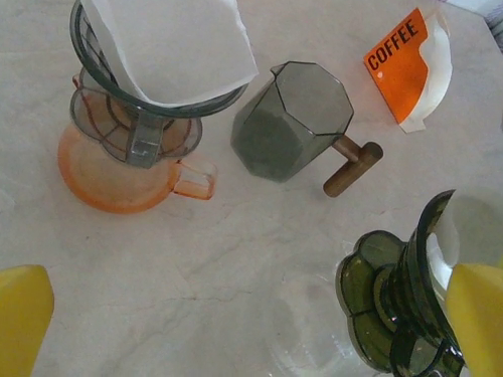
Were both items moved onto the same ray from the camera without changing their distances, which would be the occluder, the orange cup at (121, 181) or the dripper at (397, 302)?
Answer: The dripper
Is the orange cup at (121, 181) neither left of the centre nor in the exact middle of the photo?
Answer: No
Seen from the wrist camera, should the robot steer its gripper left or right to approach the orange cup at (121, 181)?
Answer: Left
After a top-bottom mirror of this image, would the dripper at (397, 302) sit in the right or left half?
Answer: Right
